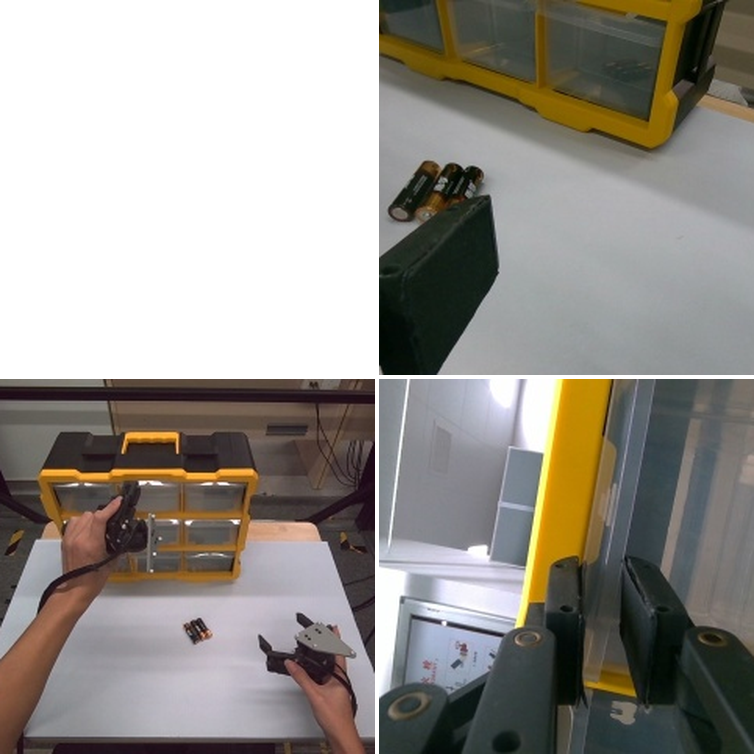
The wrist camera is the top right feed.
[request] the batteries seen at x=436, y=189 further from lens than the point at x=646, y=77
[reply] Nope
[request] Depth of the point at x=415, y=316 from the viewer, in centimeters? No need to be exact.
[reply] 6
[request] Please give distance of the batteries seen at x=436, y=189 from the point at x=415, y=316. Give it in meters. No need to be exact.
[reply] 0.18
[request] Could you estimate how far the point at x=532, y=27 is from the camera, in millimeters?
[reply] 308
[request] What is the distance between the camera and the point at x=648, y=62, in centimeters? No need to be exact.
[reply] 26
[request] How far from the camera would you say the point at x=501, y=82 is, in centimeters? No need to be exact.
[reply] 35
